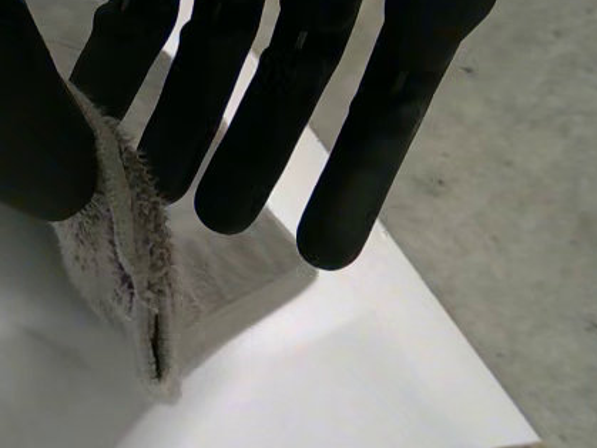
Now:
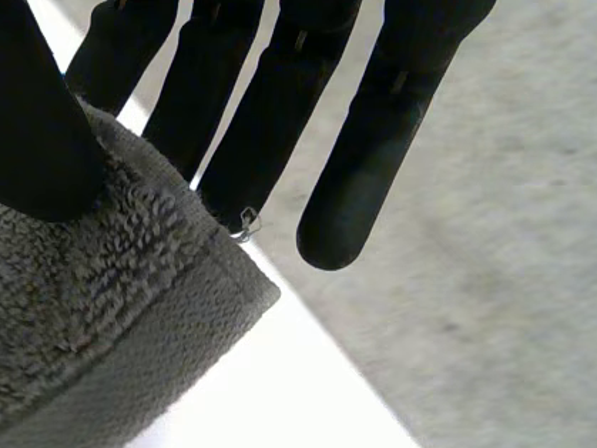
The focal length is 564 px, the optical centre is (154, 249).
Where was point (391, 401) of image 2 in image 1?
[518, 397]
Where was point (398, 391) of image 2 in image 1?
[528, 388]
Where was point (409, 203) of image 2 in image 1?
[562, 195]
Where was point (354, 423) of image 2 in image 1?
[485, 411]
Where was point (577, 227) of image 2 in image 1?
out of view
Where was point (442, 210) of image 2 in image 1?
out of view
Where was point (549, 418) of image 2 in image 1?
out of view
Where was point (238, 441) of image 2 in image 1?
[385, 406]
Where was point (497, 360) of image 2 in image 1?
out of view
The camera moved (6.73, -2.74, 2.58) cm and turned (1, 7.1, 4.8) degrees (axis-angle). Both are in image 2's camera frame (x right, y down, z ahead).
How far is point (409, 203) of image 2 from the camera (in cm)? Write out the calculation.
Match in image 1: (562, 195)
Lens distortion: too large to triangulate
Depth: about 56.7 cm
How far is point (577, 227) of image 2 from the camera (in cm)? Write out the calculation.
Match in image 1: out of view, so can't triangulate
Depth: about 49.5 cm
